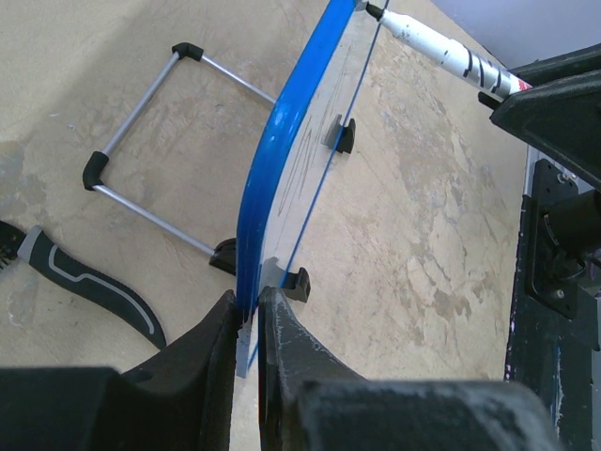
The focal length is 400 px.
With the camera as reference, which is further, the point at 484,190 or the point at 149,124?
the point at 484,190

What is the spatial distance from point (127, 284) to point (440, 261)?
28.2 centimetres

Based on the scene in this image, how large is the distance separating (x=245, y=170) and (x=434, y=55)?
0.19 metres

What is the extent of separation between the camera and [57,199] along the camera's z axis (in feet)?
0.80

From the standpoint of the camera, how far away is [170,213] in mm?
277

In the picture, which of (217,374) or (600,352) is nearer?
(217,374)

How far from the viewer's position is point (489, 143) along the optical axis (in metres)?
0.50

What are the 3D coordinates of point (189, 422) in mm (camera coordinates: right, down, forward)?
(-13, 23, 47)

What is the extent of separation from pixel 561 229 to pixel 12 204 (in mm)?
513

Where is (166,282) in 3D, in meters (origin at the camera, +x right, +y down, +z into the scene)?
(-0.088, 0.037, 0.259)

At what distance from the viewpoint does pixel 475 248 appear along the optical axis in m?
0.42

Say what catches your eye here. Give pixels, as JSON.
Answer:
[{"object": "wire stand", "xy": [142, 103]}]

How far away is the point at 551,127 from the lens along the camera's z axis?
16.4cm

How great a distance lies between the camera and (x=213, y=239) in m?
0.29

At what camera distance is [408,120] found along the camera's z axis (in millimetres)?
442

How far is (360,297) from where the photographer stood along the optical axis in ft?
1.09

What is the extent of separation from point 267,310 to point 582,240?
45.3 cm

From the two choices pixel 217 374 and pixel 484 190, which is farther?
pixel 484 190
